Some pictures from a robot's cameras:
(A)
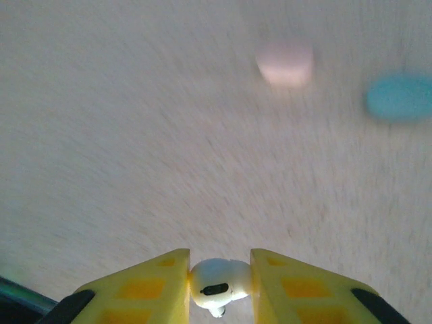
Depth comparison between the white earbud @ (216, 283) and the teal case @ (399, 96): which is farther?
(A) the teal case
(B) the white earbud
A
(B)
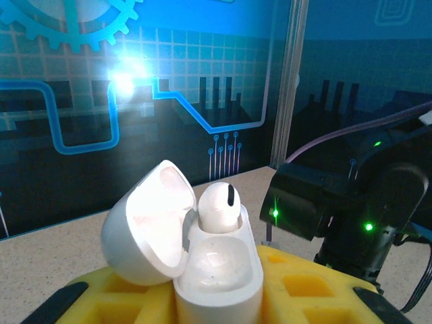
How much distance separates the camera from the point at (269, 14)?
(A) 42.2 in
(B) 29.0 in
B
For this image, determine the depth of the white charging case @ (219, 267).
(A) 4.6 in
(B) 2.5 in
B
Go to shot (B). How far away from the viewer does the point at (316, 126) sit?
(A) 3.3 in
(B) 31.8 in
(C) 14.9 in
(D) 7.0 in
B
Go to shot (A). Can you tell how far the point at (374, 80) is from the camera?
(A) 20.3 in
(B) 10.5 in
B
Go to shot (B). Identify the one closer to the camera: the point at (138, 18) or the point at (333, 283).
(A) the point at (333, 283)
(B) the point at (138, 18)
A
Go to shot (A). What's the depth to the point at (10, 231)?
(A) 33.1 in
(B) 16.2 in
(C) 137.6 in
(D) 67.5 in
B
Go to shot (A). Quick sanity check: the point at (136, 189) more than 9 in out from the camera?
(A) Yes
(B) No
A
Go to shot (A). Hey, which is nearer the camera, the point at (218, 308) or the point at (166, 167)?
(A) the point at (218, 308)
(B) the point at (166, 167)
A
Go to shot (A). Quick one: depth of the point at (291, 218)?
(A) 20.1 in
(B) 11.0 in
B
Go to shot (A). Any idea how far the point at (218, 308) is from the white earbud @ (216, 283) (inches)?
0.6 in.
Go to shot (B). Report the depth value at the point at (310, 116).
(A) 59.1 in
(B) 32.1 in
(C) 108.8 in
B
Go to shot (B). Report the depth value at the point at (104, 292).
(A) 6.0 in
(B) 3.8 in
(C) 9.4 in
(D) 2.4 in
D
